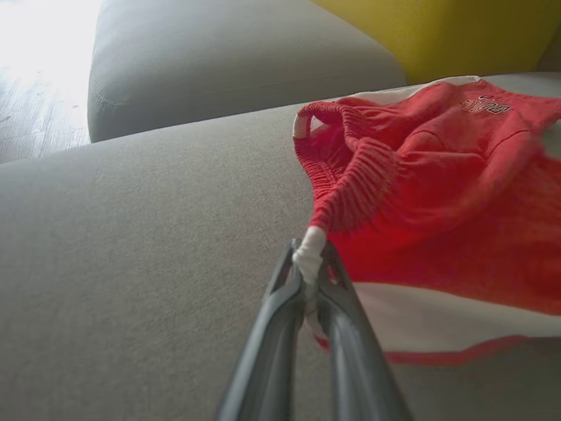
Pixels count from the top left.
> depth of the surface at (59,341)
around 148 mm
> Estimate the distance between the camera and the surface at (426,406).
around 124 mm
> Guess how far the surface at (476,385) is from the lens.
around 128 mm
